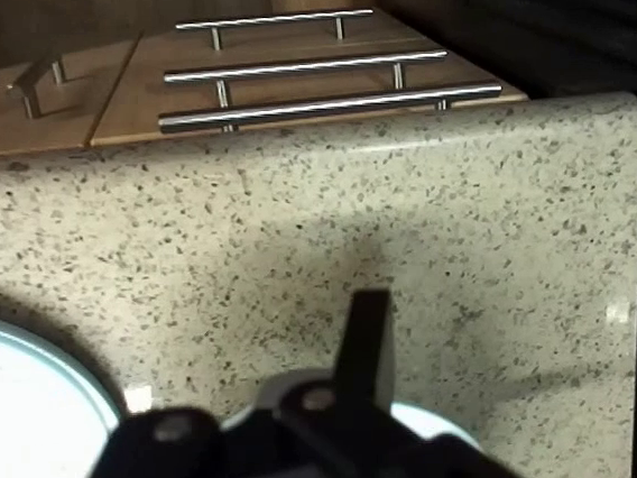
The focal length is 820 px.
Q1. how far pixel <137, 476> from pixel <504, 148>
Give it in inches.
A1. Roughly 14.0 inches.

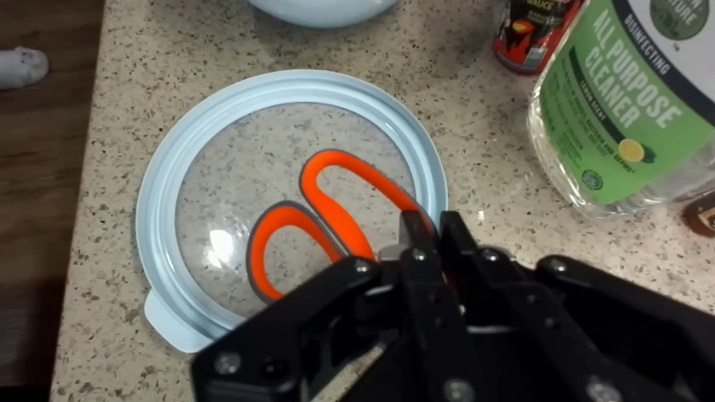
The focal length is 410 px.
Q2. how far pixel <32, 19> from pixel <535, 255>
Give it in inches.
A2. Roughly 75.7 inches.

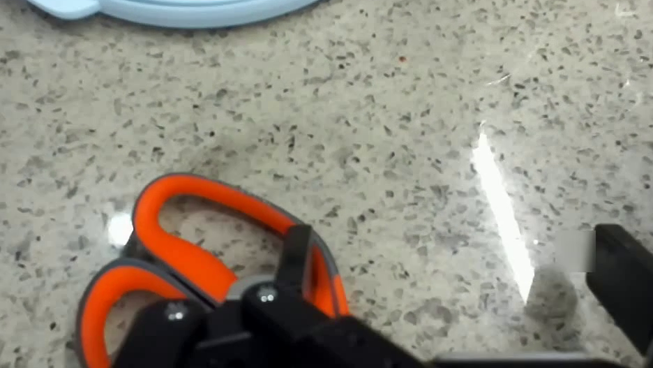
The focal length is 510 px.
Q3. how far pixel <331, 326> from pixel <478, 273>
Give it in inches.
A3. Roughly 3.6 inches.

